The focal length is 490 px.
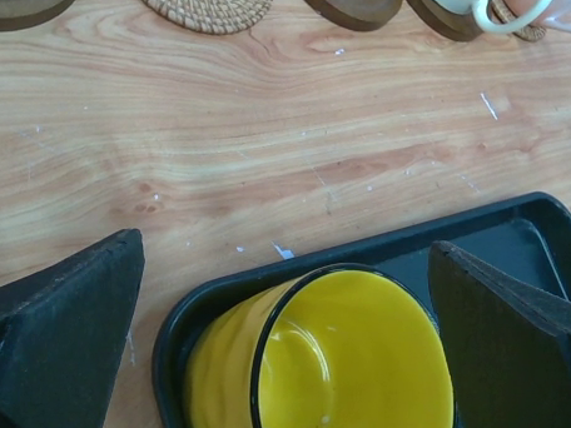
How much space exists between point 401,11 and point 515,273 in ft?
0.74

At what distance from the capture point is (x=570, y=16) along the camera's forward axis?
0.55 m

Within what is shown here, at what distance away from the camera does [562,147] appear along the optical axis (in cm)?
45.5

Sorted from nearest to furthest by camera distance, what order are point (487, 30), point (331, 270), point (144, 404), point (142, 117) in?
point (331, 270)
point (144, 404)
point (142, 117)
point (487, 30)

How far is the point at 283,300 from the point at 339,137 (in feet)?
0.57

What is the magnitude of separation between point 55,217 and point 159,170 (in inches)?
2.17

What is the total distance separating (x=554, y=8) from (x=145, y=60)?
39.4 cm

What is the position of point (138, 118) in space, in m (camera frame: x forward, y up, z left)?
(0.253, 0.050, 0.077)

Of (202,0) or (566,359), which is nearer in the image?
(566,359)

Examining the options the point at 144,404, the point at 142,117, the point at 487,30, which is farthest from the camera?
the point at 487,30

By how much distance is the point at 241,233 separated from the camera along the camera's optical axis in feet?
0.86

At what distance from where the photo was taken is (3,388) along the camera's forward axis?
0.08 m

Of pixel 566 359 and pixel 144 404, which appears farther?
pixel 144 404

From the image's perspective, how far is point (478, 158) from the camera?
1.266 ft

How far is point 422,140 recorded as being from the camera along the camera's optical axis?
0.36 meters

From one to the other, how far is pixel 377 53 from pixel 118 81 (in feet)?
0.65

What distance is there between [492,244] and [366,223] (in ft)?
0.38

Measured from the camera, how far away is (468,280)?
0.12 meters

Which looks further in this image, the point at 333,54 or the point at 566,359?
the point at 333,54

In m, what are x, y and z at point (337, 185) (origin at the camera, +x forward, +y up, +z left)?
(0.306, 0.018, -0.032)

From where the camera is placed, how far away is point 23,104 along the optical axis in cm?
22.6

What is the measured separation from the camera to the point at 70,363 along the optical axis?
104mm

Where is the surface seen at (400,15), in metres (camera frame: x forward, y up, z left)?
(0.391, 0.163, -0.094)
